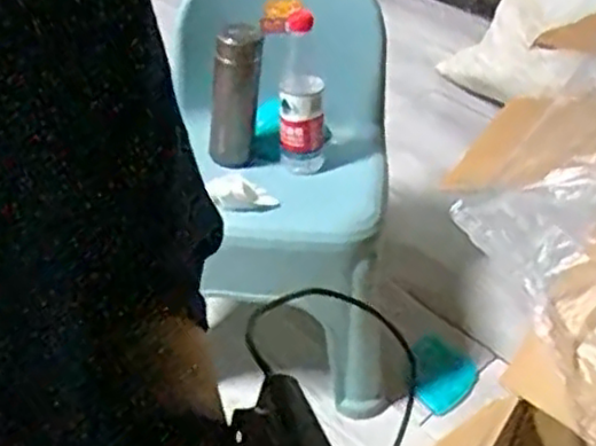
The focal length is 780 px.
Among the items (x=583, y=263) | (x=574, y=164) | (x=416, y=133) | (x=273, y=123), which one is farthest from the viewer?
(x=416, y=133)

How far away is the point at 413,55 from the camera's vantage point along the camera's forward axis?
6.046 ft

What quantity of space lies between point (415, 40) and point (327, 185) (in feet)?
3.040

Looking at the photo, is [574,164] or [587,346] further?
[574,164]

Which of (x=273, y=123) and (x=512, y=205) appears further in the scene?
(x=273, y=123)

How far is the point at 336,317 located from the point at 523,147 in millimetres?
344

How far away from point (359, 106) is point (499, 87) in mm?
605

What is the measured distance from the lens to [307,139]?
3.393 feet

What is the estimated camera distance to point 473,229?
72.4cm

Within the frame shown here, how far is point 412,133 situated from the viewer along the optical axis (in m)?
1.671

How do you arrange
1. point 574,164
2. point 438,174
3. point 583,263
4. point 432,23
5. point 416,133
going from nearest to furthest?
point 583,263 → point 574,164 → point 438,174 → point 416,133 → point 432,23

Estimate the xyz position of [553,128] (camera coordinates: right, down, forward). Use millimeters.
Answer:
(253, -93, 772)

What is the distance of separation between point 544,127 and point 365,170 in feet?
1.047

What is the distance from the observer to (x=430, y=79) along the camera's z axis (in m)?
1.777

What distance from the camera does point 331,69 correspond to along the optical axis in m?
1.102

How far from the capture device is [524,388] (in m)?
0.631

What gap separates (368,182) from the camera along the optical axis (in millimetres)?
1052

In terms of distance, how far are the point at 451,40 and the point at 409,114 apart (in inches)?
9.65

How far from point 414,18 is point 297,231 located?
1.041 meters

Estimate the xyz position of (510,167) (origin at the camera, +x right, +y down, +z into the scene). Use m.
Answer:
(0.208, -0.054, 0.760)

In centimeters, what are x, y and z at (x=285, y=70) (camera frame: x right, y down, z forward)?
(-1.6, -20.4, 103.6)

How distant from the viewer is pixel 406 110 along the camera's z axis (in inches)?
68.08

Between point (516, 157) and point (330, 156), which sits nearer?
point (516, 157)
